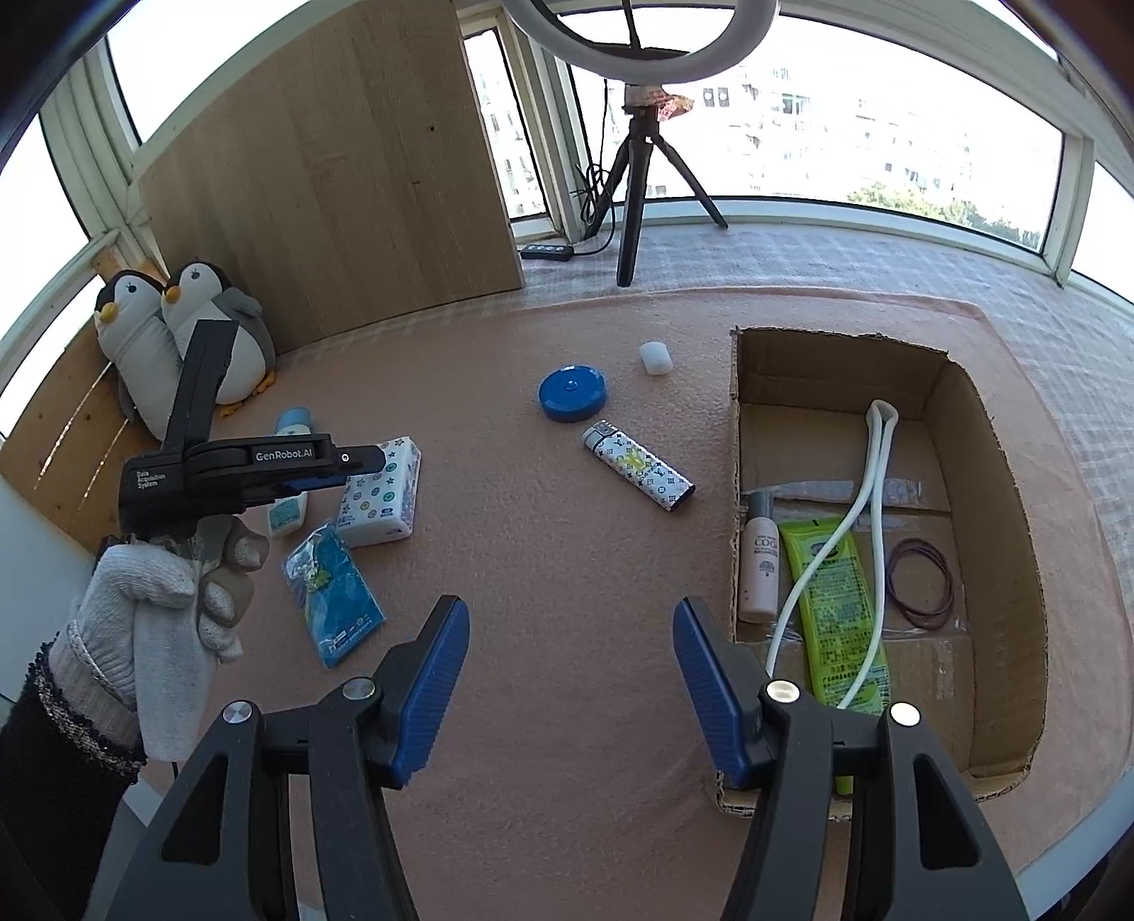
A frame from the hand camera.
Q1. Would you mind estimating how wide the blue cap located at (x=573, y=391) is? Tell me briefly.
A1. Roughly 50mm.

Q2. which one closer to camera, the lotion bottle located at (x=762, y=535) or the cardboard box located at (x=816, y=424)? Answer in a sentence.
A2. The lotion bottle is closest.

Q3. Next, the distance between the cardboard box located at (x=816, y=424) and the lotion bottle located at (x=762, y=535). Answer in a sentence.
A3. That's roughly 110mm.

